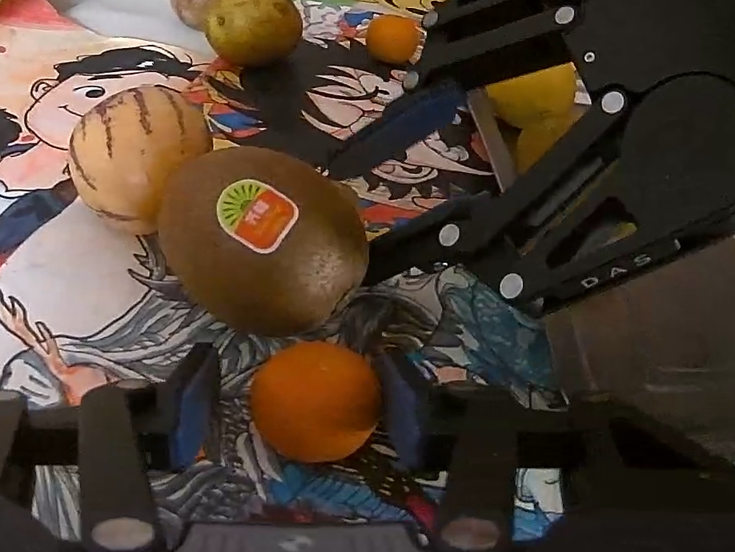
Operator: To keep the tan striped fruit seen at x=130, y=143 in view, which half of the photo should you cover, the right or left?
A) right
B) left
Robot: A
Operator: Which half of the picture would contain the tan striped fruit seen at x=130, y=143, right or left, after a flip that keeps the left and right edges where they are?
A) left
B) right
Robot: A
